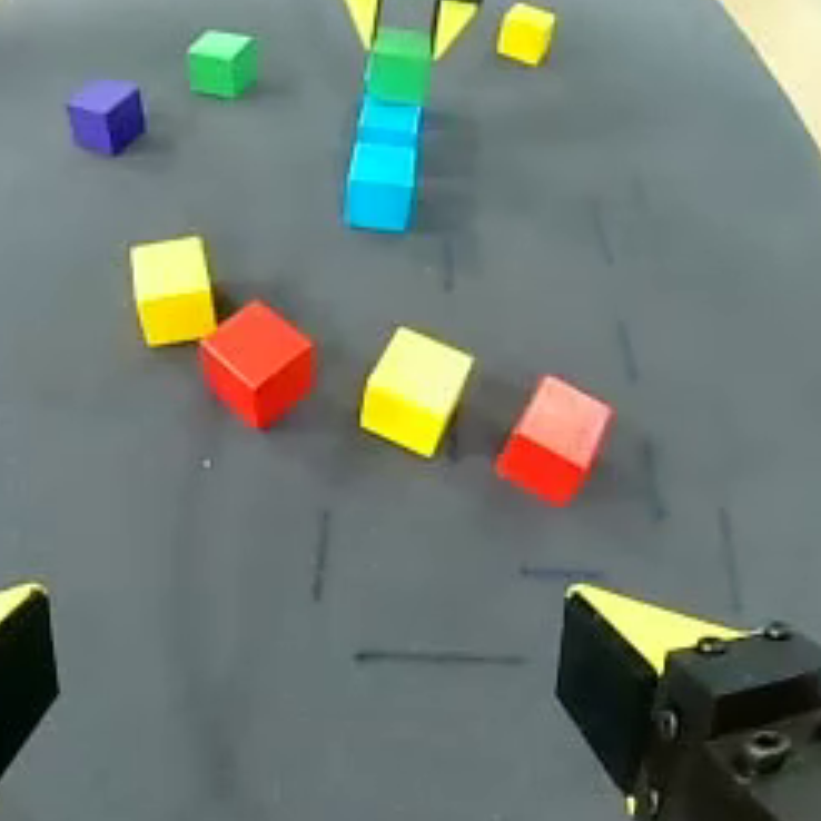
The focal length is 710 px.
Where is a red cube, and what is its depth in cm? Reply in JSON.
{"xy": [552, 448], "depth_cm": 23.3}
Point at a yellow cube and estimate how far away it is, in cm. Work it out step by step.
Pixel: (418, 382)
Edges: (390, 437), (438, 342)
Apparent span = √((438 - 390)² + (437 - 342)²) = 106 px
Real span ≈ 3.9 cm
Depth = focal length × real span / apparent span = 710 × 3.9 / 106 = 26.1 cm
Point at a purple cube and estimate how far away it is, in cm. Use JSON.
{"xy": [105, 115], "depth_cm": 34.4}
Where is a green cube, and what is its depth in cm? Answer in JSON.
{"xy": [225, 58], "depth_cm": 38.2}
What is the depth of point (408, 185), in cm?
31.4
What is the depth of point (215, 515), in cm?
24.5
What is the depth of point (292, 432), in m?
0.268
